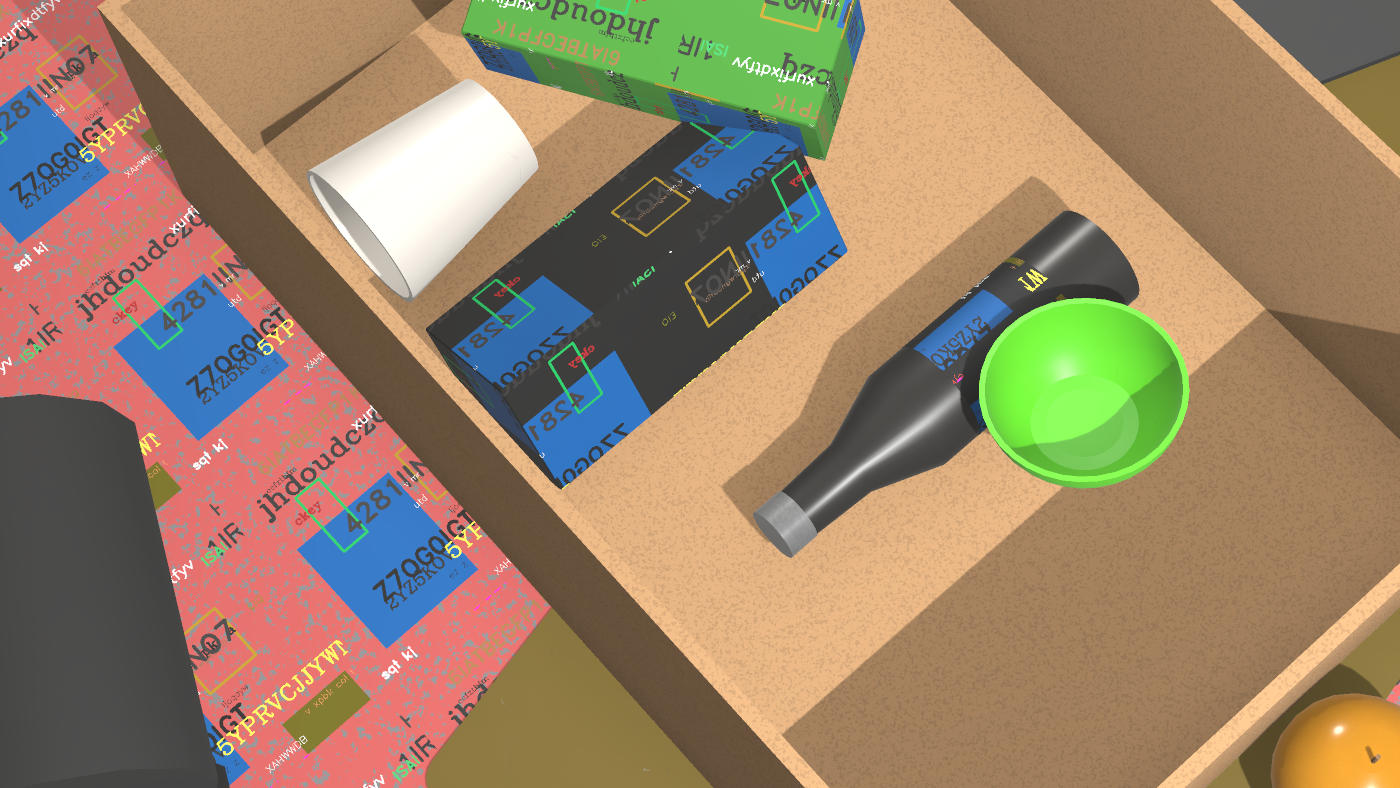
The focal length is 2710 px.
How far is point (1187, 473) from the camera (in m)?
1.421
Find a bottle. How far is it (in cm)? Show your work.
Position in the image: (942, 379)
Edge pixels: (769, 538), (1114, 242)
Size in pixels = sqrt((1114 - 769)^2 + (538 - 242)^2) = 455 px
Real size ≈ 23.6 cm
Depth = focal length * real size / size in pixels = 2710 * 23.6 / 455 = 140.6 cm
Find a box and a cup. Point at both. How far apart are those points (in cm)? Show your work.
Box: pixel (639, 291), depth ≈ 135.0 cm
Cup: pixel (424, 184), depth ≈ 139.1 cm
Offset in the image plane ≈ 12.5 cm
Depth offset = 139.1 - 135.0 = 4.1 cm
Distance = sqrt(offset in the image plane^2 + depth offset^2) = sqrt(12.5^2 + 4.1^2) = 13.2 cm
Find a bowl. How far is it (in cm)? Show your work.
Position in the image: (1084, 392)
Edge pixels: (1013, 461), (1154, 321)
Size in pixels = sqrt((1154 - 1013)^2 + (461 - 321)^2) = 199 px
Real size ≈ 10.0 cm
Depth = focal length * real size / size in pixels = 2710 * 10.0 / 199 = 136.2 cm
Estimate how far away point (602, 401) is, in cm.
136.7
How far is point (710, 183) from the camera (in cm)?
137.5
